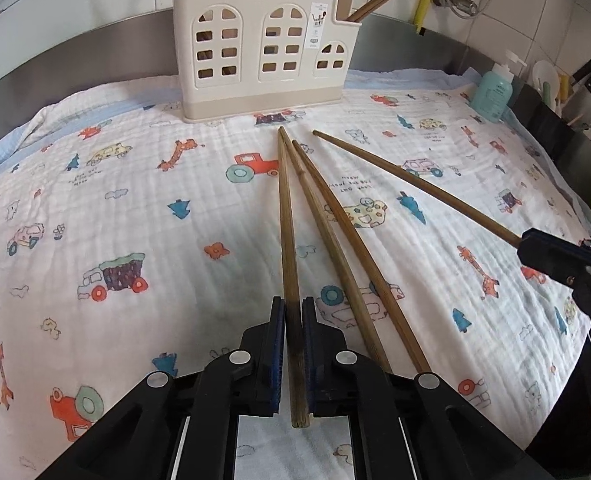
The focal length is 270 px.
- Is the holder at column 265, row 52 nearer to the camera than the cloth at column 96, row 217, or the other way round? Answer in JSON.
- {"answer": "cloth"}
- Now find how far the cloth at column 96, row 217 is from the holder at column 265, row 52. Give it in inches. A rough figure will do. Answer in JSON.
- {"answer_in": 8}
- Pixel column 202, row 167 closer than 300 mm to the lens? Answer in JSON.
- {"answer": true}
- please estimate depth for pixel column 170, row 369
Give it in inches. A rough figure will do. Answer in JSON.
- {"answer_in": 5}
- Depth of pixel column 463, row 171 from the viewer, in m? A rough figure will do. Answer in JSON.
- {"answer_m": 0.25}
